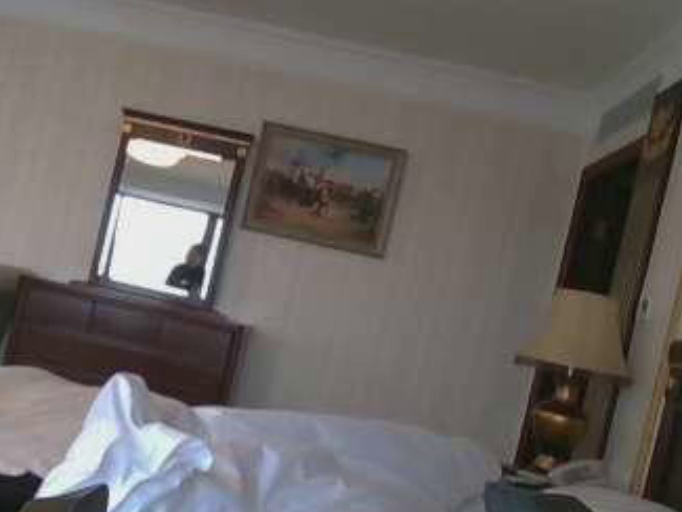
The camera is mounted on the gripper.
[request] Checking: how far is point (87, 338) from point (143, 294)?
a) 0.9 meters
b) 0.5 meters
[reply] b
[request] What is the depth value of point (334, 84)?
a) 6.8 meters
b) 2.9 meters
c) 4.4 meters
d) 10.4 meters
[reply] c
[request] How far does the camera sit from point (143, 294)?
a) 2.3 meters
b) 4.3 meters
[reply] b
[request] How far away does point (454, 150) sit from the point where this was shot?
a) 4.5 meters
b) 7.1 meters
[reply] a
